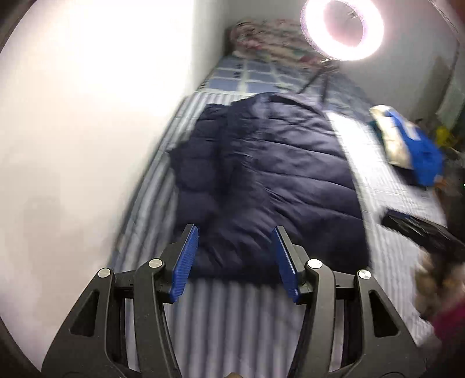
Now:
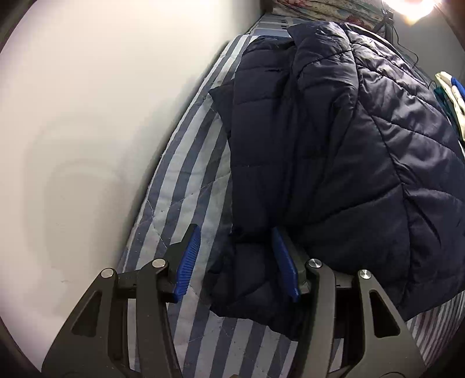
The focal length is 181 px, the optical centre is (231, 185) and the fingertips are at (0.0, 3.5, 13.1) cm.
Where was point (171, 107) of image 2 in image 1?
[139, 163]
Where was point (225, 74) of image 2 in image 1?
[179, 136]
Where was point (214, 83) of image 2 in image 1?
[170, 143]
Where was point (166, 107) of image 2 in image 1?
[135, 164]
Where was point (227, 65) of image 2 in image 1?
[182, 126]
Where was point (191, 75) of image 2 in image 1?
[154, 133]
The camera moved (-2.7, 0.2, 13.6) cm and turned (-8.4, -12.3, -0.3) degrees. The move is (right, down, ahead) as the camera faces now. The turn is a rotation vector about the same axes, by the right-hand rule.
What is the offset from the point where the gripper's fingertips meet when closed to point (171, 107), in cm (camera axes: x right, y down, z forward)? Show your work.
Same point in image 1: (139, 163)
Lens distortion: too large to triangulate
Depth ≈ 20.9 cm
Right of the camera ≈ -7.7 cm
Down from the camera ≈ -10.1 cm
From the fingertips = (right, down, depth) − fingertips = (-7.7, -10.1, 20.9) − (0.0, 3.5, 13.1) = (-7.7, -13.6, 7.8) cm
If I closed now, would that point be between the fingertips? no
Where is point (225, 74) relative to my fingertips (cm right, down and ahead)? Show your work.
Same point in image 1: (179, 136)
Lens distortion: too large to triangulate
Depth ≈ 22.7 cm
Right of the camera ≈ -0.9 cm
Down from the camera ≈ -16.0 cm
From the fingertips = (right, down, depth) − fingertips = (-0.9, -16.0, 22.7) − (0.0, 3.5, 13.1) = (-0.9, -19.5, 9.6) cm
If I closed now, would that point be between the fingertips? no
